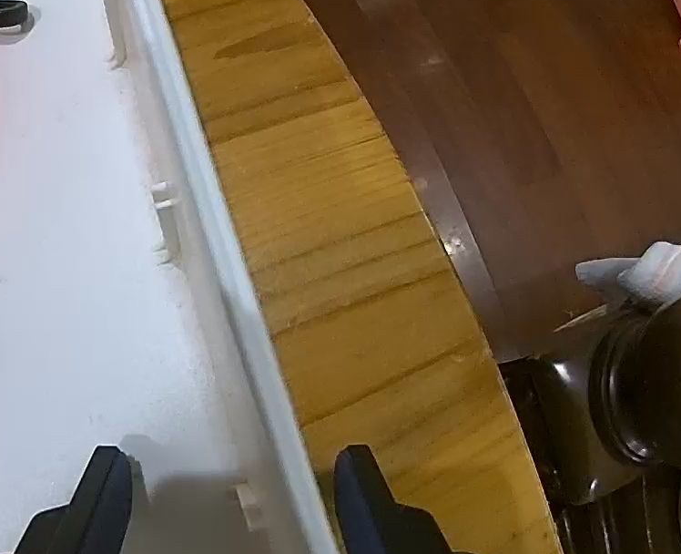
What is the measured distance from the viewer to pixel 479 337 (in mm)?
143

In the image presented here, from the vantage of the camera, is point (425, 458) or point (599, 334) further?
point (599, 334)

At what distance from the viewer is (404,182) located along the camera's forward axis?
0.149m

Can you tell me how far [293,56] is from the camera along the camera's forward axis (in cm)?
15.3

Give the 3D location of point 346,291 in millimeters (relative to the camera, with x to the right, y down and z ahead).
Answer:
(1, 3, 139)

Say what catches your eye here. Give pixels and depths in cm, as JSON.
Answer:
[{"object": "white bin", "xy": [189, 184], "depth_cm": 4.8}]

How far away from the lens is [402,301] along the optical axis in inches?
5.54

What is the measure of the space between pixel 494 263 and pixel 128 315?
2.653 feet

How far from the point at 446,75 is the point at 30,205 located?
0.937 meters

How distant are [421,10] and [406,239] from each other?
38.87 inches

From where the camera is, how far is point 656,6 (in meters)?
1.176

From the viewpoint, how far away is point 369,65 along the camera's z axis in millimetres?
926

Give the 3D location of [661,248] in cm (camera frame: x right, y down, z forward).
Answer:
(23.5, -2.4, 36.1)

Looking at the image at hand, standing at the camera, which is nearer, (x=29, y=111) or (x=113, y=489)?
(x=113, y=489)

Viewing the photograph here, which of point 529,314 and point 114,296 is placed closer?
point 114,296

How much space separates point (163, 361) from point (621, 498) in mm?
445

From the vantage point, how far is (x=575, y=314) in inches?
34.94

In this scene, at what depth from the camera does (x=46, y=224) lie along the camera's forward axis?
125mm
